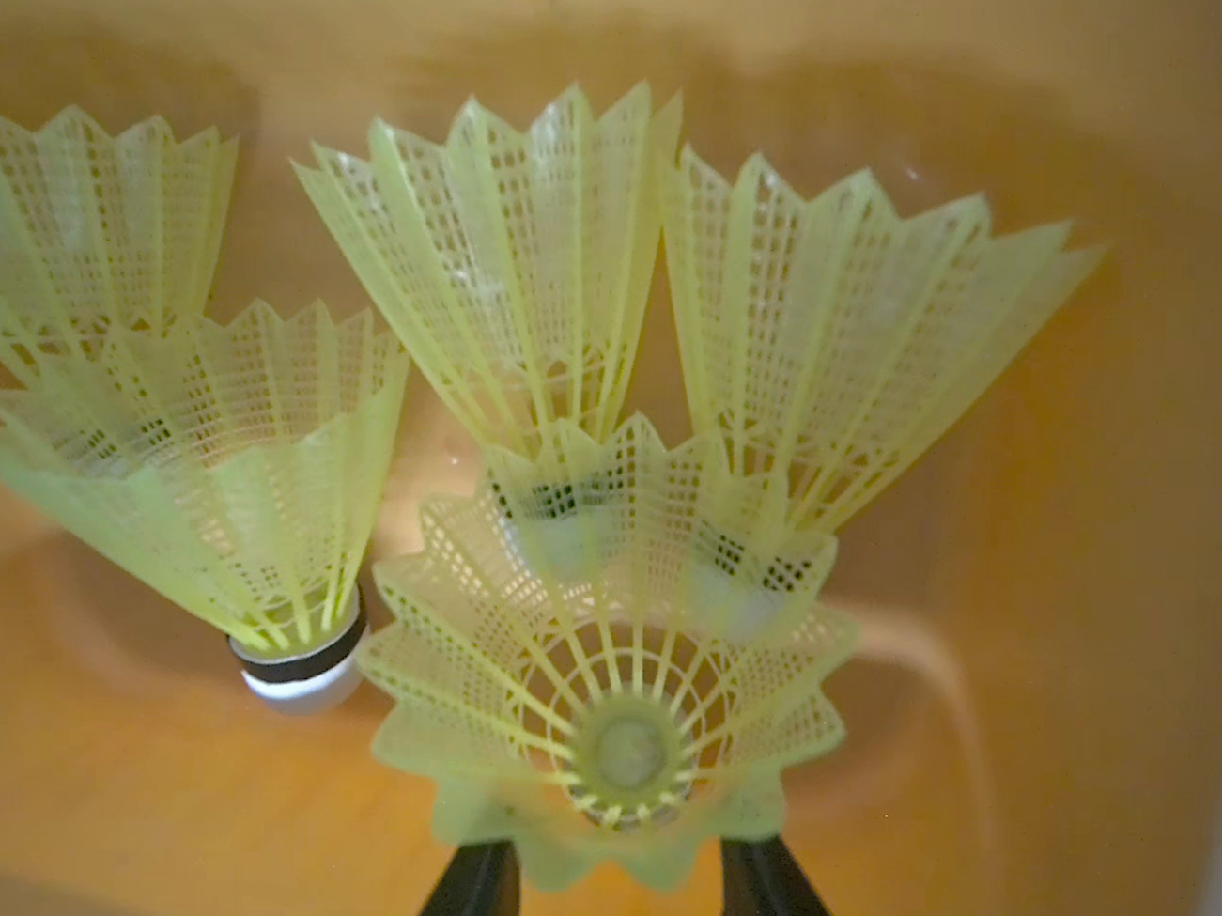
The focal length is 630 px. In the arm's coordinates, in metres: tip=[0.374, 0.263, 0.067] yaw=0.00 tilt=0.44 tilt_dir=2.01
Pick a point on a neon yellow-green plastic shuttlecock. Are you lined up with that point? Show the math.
Neon yellow-green plastic shuttlecock: pixel (59, 226)
Where the gripper would land: (605, 833)
Offset right in the image ≈ -0.102 m
Offset up in the image ≈ 0.089 m
Image right, in the arm's axes = (cos(yaw), sin(yaw)) = (cos(0.00), sin(0.00)) = (1.000, 0.000)
Image up, in the arm's axes = (-sin(yaw), cos(yaw)) = (0.000, 1.000)
Move = offset right × image right + offset up × image up = -0.102 × (1.000, 0.000) + 0.089 × (0.000, 1.000) = (-0.102, 0.089) m
Goal = tip + move = (0.374, 0.263) + (-0.102, 0.089) = (0.272, 0.352) m
Length of the move = √((-0.102)² + 0.089²) = 0.135 m
Lined up (within 0.02 m)? 0.135 ≥ 0.02, so no
